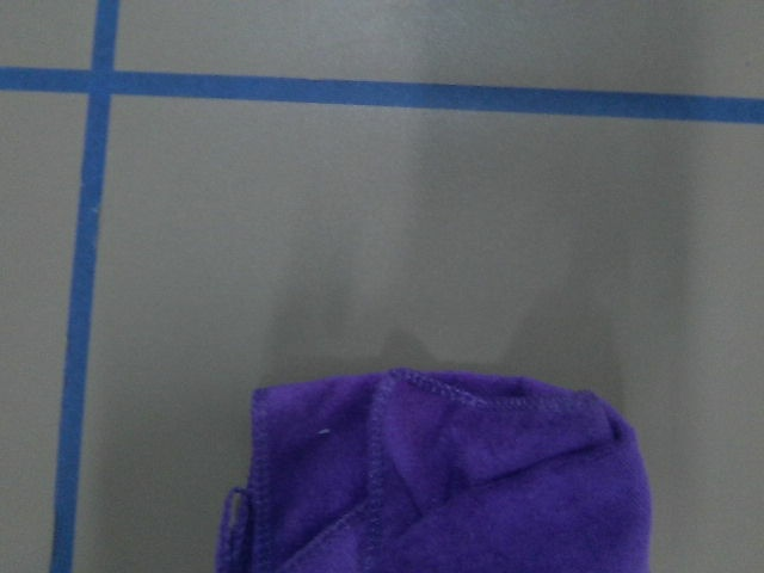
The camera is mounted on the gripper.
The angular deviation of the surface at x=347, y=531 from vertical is 74 deg.
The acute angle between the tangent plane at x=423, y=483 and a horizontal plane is 7 deg.
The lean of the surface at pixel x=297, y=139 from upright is 90 deg.
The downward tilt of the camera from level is 87 deg.
